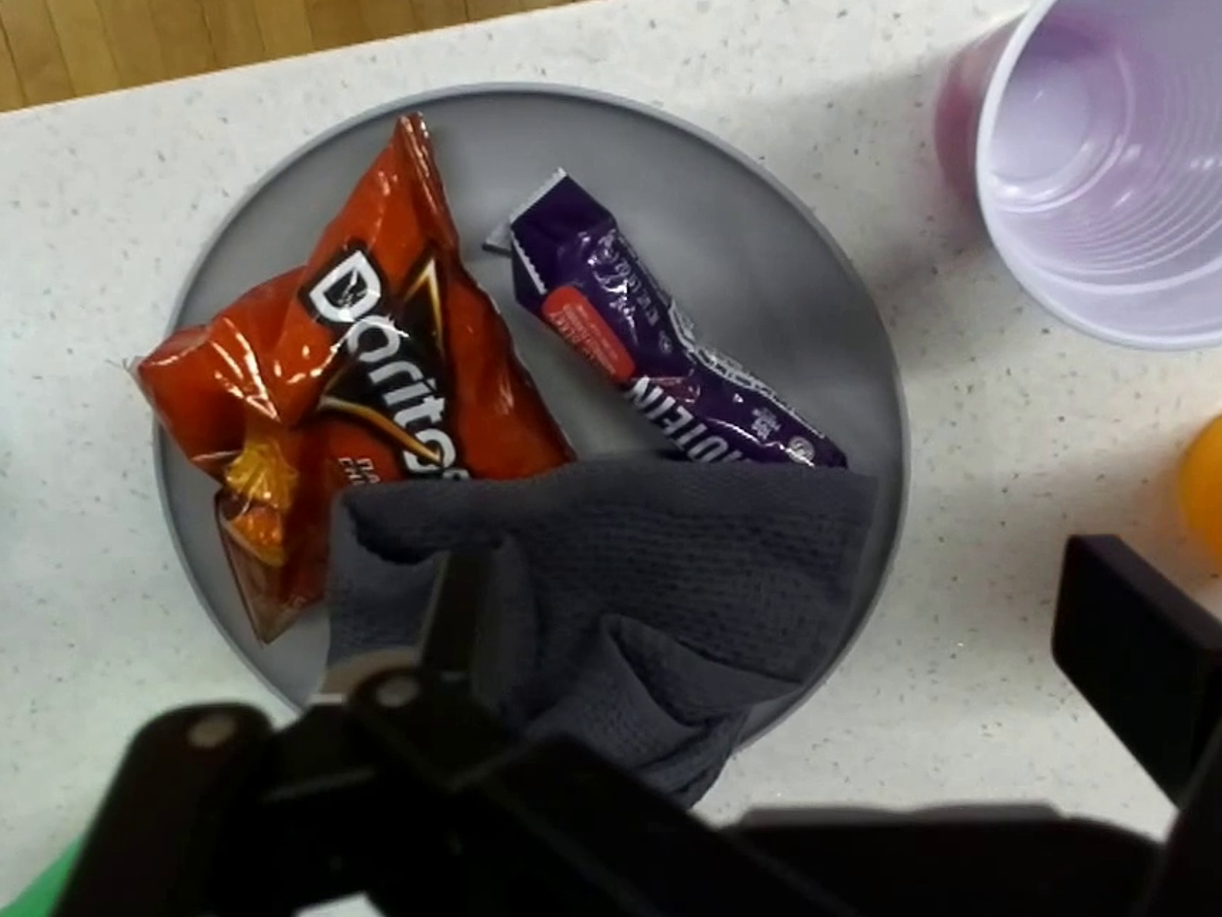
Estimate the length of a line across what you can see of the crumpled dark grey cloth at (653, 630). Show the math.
Real size ≈ 16.6 cm
Edge pixels: (331, 614), (849, 641)
Apparent size = sqrt((849 - 331)^2 + (641 - 614)^2) = 519 px
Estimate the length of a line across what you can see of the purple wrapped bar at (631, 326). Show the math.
Real size ≈ 11.2 cm
Edge pixels: (519, 211), (765, 462)
Apparent size = sqrt((765 - 519)^2 + (462 - 211)^2) = 351 px
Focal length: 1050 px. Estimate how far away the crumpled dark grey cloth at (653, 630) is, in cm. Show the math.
Distance = focal length * real size / apparent size = 1050 * 16.6 / 519 = 33.6 cm
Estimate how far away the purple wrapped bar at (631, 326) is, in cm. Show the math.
Distance = focal length * real size / apparent size = 1050 * 11.2 / 351 = 33.5 cm
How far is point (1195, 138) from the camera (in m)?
0.290
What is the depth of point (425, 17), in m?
1.132
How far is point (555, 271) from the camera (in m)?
0.331
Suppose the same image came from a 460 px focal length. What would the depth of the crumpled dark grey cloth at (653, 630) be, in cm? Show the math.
Distance = focal length * real size / apparent size = 460 * 16.6 / 519 = 14.7 cm
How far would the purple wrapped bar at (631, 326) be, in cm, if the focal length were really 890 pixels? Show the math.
Distance = focal length * real size / apparent size = 890 * 11.2 / 351 = 28.4 cm
